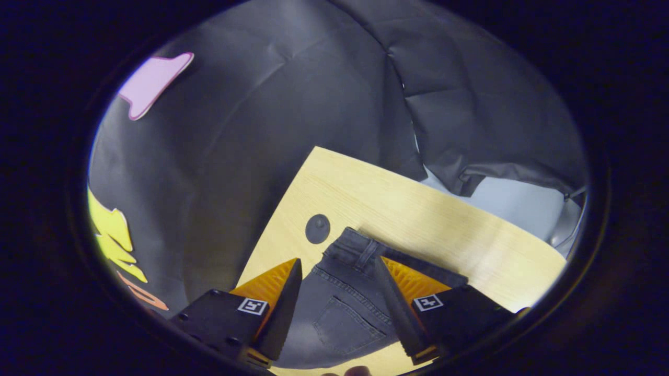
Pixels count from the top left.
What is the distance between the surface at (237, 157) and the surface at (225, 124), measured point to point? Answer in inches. roughly 3.2 inches
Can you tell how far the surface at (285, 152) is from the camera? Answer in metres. About 0.351 metres.
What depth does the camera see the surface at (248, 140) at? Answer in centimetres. Close to 28.4 centimetres.
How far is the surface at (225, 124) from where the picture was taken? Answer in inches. Roughly 9.4 inches.
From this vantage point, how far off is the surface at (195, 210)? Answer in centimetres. It's about 25.4 centimetres away.
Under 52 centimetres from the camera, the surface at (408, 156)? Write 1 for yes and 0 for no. 0
